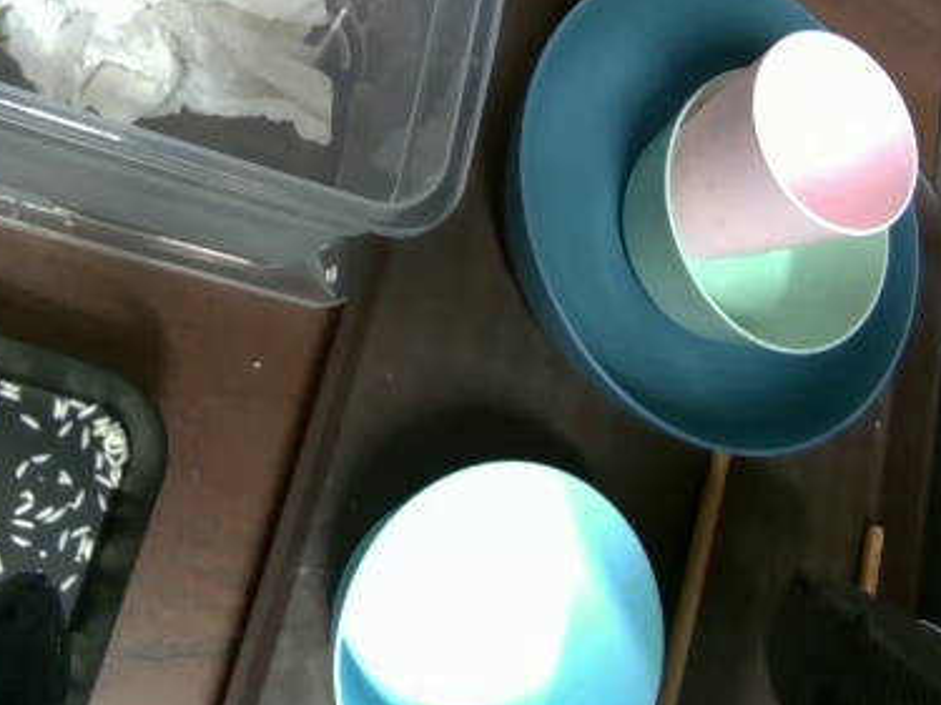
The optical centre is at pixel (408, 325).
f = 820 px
Question: Tell me the x, y and z of the pink cup as seen from the camera, in mm, with x right, y down, z forward.
Answer: (145, -68, 305)

Question: If the camera's axes are x right, y down, z forward, what are the coordinates of the tissue relative to the camera, in mm?
Answer: (-85, -97, 264)

